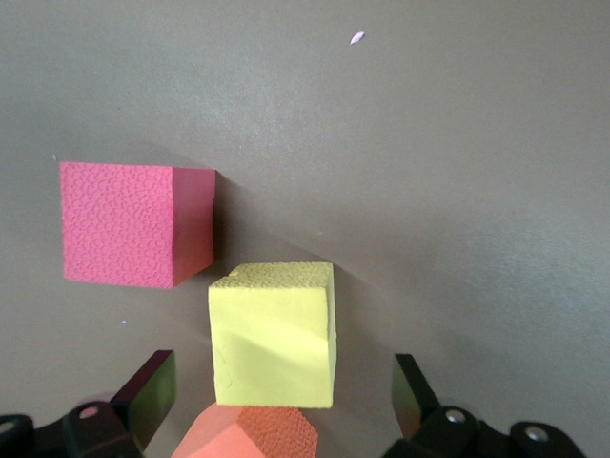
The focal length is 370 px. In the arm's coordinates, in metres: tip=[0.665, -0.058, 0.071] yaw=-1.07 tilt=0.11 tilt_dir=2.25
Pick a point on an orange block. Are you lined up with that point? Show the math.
Orange block: at (227, 431)
Spot straight below the gripper: (290, 356)
Offset right in the picture ≈ -0.036 m
Offset up in the picture ≈ -0.044 m
Picture right, in the arm's axes = (cos(yaw), sin(yaw)) = (cos(-1.07), sin(-1.07)) = (0.480, -0.877)
Picture up, in the arm's axes = (-sin(yaw), cos(yaw)) = (0.877, 0.480)
Move = offset right * picture right + offset up * picture up = -0.036 * (0.480, -0.877) + (-0.044) * (0.877, 0.480) = (-0.056, 0.010) m
New position = tip + move = (0.665, -0.058) + (-0.056, 0.010) = (0.609, -0.048) m
Length of the move = sqrt((-0.056)^2 + 0.010^2) = 0.057 m
Lined up (within 0.02 m)? 0.057 >= 0.02, so no
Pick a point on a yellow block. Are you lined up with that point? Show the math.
Yellow block: at (272, 310)
Spot straight below the gripper: (290, 356)
Offset right in the picture ≈ -0.009 m
Offset up in the picture ≈ 0.023 m
Picture right, in the arm's axes = (cos(yaw), sin(yaw)) = (cos(-1.07), sin(-1.07)) = (0.480, -0.877)
Picture up, in the arm's axes = (-sin(yaw), cos(yaw)) = (0.877, 0.480)
Move = offset right * picture right + offset up * picture up = -0.009 * (0.480, -0.877) + 0.023 * (0.877, 0.480) = (0.016, 0.019) m
New position = tip + move = (0.665, -0.058) + (0.016, 0.019) = (0.681, -0.039) m
Length of the move = sqrt(0.016^2 + 0.019^2) = 0.025 m
Lined up (within 0.02 m)? 0.025 >= 0.02, so no
